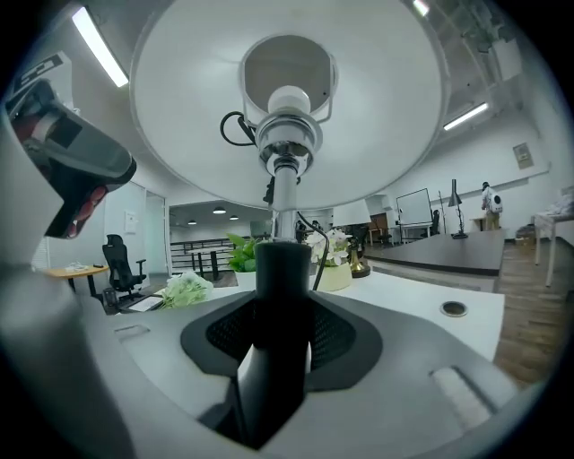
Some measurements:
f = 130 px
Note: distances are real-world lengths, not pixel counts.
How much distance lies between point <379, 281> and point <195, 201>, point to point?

14.7 ft

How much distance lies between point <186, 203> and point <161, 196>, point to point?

2.5 ft

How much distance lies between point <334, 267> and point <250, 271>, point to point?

0.8 ft

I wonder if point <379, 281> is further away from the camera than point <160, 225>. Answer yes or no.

no

